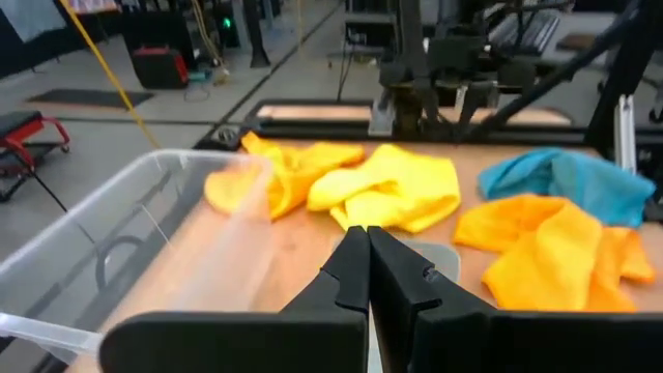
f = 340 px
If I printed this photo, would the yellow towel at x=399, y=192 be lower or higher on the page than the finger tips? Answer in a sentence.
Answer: In the photo, the yellow towel at x=399, y=192 appears higher than the finger tips.
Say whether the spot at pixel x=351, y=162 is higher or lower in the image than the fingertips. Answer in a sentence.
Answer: In the image, the spot at pixel x=351, y=162 appears higher than the fingertips.
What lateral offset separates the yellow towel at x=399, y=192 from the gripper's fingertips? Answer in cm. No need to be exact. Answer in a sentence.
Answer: It comes to 9 centimeters to the right.
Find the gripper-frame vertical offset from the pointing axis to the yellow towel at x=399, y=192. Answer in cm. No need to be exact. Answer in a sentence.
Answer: For the arm to point straight at the yellow towel at x=399, y=192, its up/down shift in the gripper's own frame is 12 centimeters down.
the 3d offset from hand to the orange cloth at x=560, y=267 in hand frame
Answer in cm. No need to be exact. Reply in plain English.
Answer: Approximately 25 centimeters to the right, 16 centimeters down and 23 centimeters forward.
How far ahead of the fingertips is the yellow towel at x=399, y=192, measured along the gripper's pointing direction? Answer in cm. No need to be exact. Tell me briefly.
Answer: 38 centimeters.
